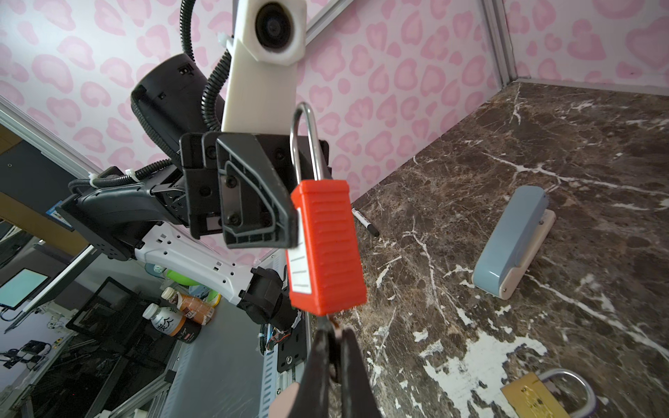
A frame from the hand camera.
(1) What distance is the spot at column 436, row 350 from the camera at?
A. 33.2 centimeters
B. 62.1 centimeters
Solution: A
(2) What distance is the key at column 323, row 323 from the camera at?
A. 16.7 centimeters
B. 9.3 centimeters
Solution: B
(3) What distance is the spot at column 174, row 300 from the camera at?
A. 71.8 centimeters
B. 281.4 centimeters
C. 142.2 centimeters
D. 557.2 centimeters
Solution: A
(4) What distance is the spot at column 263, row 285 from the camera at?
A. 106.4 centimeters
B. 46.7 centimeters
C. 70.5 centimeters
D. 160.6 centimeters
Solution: B
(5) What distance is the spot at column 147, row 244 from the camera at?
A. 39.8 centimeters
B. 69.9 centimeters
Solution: A
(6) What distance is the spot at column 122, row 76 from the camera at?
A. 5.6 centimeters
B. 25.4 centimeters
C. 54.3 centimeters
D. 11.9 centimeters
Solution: C
